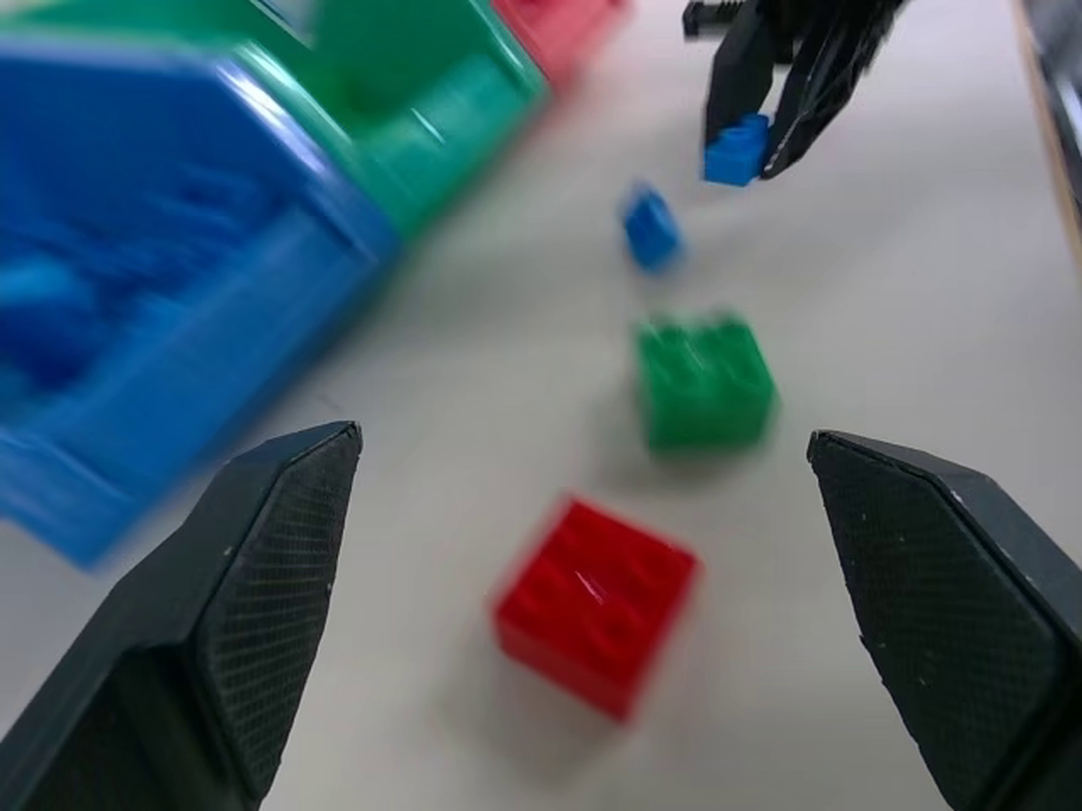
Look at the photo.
When painting this scene from back to front, would the small blue block at column 734, row 156 be painted before the red block at column 592, row 607?
=> Yes.
If pixel rows were numbered from the bottom of the photo upward, which of the green block at column 704, row 375 or the small blue block at column 734, row 156 would sit on a higher-numbered row?
=> The small blue block.
Does the green block at column 704, row 375 need a bigger clear spot on the shelf than the small blue block at column 734, row 156 before the robot sets it down?
=> Yes.
To hide the green block at column 704, row 375, which half of the photo should you cover, the right or left?
=> Right.
